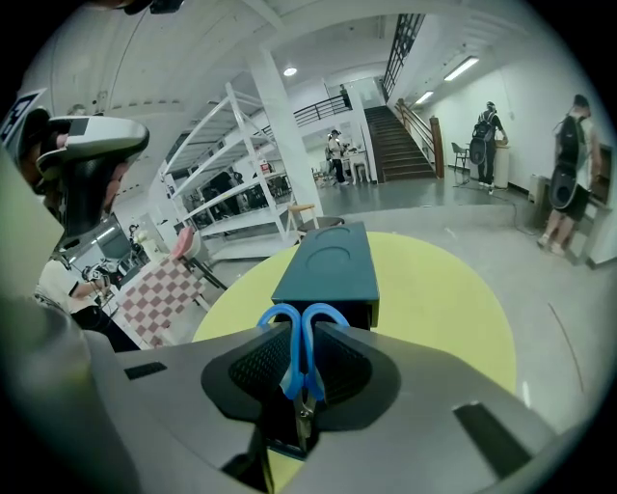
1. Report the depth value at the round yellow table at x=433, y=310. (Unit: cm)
About 17.3 centimetres from the camera.
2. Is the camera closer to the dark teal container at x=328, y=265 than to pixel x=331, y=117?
yes
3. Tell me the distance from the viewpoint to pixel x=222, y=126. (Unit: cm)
That's 128.0 centimetres.
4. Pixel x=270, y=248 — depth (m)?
Approximately 1.885 metres.
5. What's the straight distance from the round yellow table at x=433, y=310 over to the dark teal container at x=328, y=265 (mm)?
That's roughly 185 millimetres.
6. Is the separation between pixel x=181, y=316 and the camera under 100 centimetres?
no
